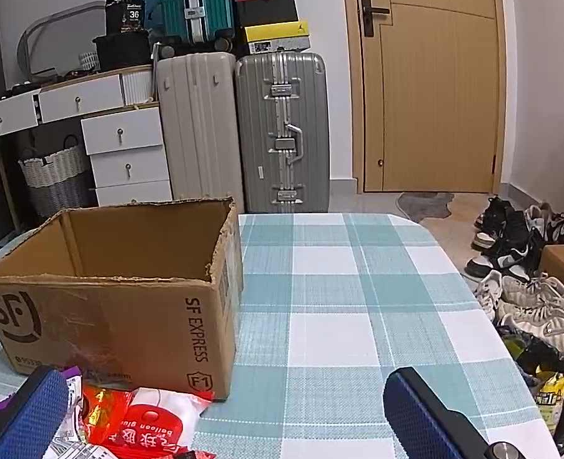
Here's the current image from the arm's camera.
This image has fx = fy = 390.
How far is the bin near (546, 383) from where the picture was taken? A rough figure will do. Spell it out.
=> Fifty-three centimetres.
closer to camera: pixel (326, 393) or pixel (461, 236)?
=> Pixel (326, 393).
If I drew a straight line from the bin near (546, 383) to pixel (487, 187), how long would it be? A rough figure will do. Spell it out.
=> Two hundred forty-six centimetres.
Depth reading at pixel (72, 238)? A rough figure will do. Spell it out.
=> Forty centimetres.
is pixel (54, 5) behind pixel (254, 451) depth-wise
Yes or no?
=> Yes.
